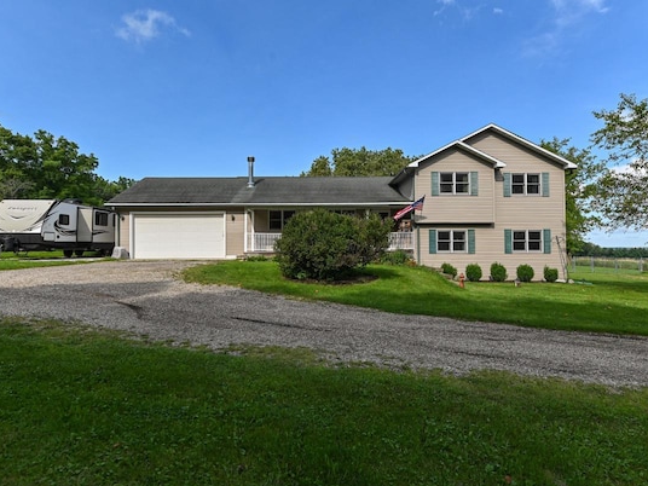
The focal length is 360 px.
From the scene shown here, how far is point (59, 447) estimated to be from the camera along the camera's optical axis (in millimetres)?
2503

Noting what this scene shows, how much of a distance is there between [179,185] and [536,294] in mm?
18503

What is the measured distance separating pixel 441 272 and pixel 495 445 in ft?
50.6

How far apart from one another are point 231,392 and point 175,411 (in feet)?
1.83

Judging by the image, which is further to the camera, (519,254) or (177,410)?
(519,254)

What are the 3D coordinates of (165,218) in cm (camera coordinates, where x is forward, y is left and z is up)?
(1891, 824, 130)

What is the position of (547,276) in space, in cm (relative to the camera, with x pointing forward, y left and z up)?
(1794, -1094, -162)

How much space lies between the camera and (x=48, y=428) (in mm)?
2719

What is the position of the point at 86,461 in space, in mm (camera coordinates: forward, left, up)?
(2392, 1546, -1420)

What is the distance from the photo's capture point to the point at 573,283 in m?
17.8

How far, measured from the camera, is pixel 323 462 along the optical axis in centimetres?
248

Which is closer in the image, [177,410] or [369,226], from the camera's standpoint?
[177,410]

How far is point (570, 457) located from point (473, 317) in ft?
19.0

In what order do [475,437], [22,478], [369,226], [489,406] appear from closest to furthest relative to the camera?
1. [22,478]
2. [475,437]
3. [489,406]
4. [369,226]

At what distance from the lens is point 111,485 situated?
85.9 inches

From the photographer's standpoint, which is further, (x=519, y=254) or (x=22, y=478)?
(x=519, y=254)

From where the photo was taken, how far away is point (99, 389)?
3.41 metres

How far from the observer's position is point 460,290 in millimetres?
12967

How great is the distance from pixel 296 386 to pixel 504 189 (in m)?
17.8

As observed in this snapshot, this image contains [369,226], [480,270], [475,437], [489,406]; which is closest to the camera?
[475,437]

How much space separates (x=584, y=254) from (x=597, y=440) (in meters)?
70.8

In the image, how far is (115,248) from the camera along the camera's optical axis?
18289mm

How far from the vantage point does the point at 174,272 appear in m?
12.9
